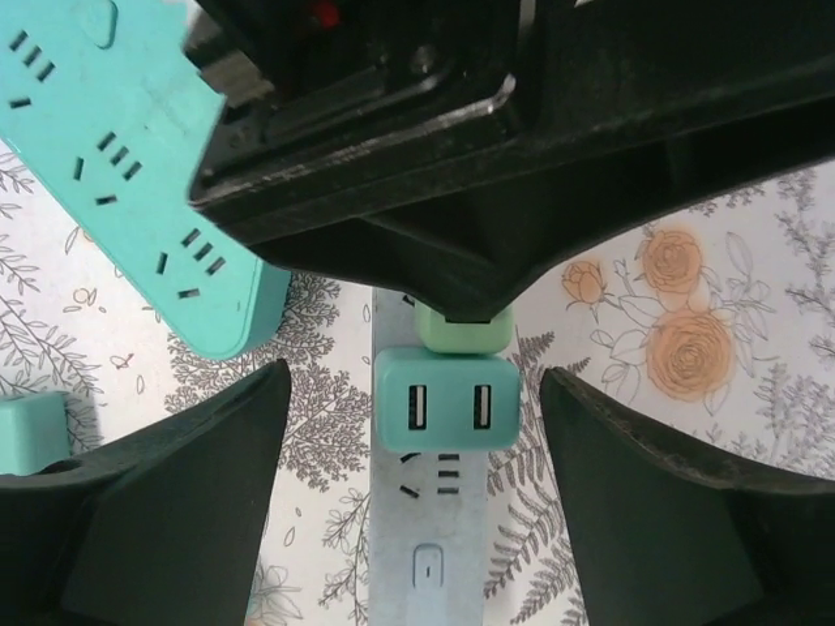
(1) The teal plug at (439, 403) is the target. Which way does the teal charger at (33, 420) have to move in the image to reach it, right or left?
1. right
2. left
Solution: 1.
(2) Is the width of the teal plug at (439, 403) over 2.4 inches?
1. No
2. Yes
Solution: 1.
